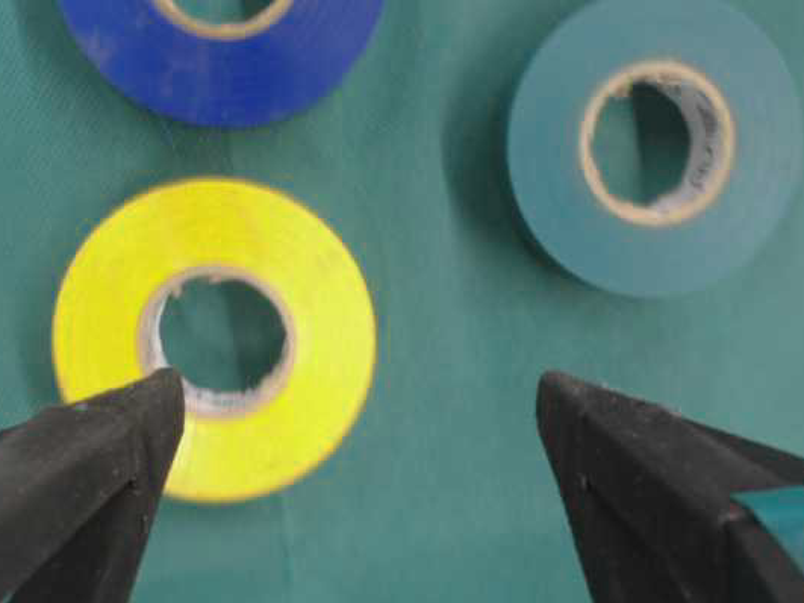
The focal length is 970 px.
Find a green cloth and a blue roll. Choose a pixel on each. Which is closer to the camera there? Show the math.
Green cloth: pixel (418, 561), depth ≈ 25.6 cm
Blue roll: pixel (671, 246), depth ≈ 23.0 cm
Compare the depths: 23.0 < 25.6
Closer: blue roll
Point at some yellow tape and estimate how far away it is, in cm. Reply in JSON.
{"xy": [247, 446], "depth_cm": 23.0}
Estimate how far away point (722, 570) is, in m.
0.100
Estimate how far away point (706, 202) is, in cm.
22.9
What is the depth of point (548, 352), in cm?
25.0
